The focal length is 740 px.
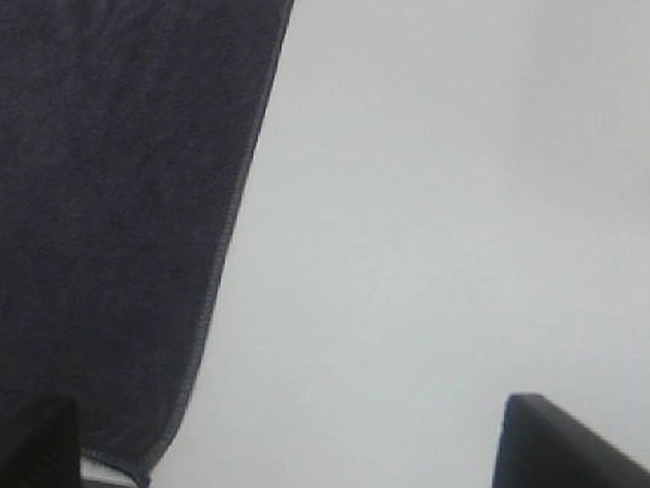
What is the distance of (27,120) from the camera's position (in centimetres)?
47.0

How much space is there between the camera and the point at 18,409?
0.363 metres

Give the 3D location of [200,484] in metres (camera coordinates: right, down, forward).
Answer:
(-0.057, 0.110, 0.339)

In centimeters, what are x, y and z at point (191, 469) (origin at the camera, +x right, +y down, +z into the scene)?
(-6.2, 10.5, 34.3)

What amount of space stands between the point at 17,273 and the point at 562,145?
0.318m

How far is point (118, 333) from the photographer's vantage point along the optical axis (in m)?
0.385

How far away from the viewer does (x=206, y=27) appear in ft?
1.679

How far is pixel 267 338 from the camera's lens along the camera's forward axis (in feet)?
1.240

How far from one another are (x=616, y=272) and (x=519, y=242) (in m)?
0.050

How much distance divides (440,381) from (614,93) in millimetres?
217

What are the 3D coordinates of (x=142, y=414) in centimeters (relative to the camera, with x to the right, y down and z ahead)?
(-8.9, 8.3, 36.1)

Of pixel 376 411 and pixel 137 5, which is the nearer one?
pixel 376 411

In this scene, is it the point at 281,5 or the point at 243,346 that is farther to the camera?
the point at 281,5

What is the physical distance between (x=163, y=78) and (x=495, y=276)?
24.9 centimetres

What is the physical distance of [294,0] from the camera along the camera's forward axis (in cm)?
52.2

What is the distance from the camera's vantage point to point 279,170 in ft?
1.438

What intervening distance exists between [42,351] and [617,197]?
1.049ft

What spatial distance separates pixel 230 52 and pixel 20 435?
1.408ft

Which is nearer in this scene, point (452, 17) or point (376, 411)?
point (376, 411)

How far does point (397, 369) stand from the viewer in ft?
1.208

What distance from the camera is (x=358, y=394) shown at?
0.361 metres
